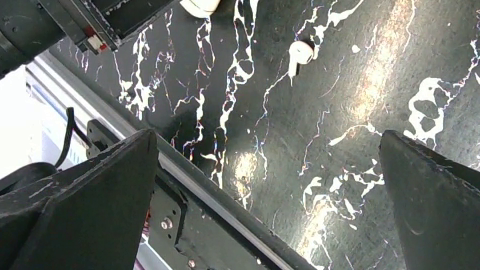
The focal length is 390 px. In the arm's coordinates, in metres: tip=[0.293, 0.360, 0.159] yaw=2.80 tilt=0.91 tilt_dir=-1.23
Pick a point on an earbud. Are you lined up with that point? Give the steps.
Earbud: pixel (300, 50)
Where the gripper would land, going straight down: (406, 76)
Offset right in the picture ≈ -0.076 m
Offset up in the picture ≈ 0.013 m
Picture right, in the arm's axes = (cos(yaw), sin(yaw)) = (cos(2.80), sin(2.80)) = (-0.942, 0.335)
Picture up, in the arm's axes = (-sin(yaw), cos(yaw)) = (-0.335, -0.942)
Move = offset right × picture right + offset up × picture up = -0.076 × (-0.942, 0.335) + 0.013 × (-0.335, -0.942) = (0.067, -0.038) m
Target = tip + move = (0.293, 0.360) + (0.067, -0.038) = (0.360, 0.322) m
Length of the move = √(0.067² + (-0.038)²) = 0.077 m
Lined up (within 0.02 m)? 0.077 ≥ 0.02, so no
